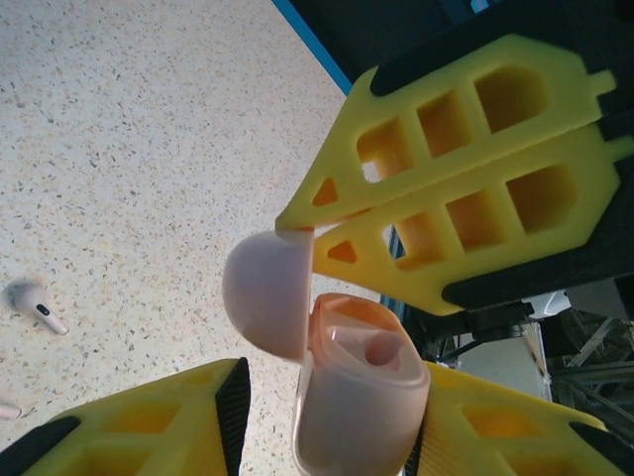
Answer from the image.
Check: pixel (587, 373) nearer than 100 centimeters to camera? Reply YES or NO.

NO

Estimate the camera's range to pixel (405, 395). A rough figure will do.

6 centimeters or so.

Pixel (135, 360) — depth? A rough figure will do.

The camera is 24 centimeters from pixel (135, 360).

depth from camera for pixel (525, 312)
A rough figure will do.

Looks like 41 centimeters.

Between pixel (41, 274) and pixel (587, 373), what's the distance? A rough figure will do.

approx 368 centimeters

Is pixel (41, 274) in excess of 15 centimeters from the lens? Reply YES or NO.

YES

